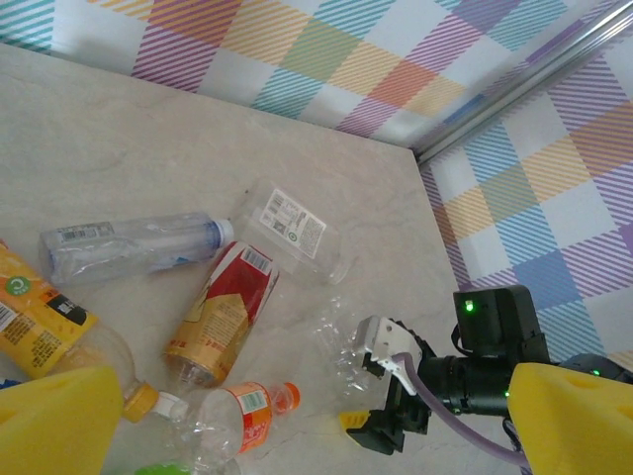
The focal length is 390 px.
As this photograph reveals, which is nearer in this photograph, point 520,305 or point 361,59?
point 520,305

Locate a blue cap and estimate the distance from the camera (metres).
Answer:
(226,232), 0.433 metres

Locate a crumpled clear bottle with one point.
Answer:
(341,341)

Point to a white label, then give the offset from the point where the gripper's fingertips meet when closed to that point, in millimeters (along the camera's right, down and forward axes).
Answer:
[292,228], offset (-24, -48, 388)

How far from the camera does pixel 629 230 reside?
582 millimetres

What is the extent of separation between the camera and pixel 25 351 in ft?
0.929

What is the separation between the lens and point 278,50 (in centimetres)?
52.1

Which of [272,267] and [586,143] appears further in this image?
[586,143]

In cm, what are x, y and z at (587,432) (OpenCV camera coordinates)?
(4.9, 3.5, 6.9)

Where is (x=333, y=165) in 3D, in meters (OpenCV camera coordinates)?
(0.039, -0.123, 0.654)

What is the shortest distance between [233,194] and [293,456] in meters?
0.320

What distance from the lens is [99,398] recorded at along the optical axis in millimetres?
84

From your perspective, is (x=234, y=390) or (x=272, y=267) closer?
(x=234, y=390)

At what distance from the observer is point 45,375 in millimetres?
287

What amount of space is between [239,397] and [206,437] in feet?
0.156

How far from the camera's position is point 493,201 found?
753 millimetres

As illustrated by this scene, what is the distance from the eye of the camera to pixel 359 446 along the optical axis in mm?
471

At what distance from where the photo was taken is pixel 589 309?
619mm

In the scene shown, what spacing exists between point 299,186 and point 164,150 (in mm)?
199

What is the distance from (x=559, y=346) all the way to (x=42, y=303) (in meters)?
0.733
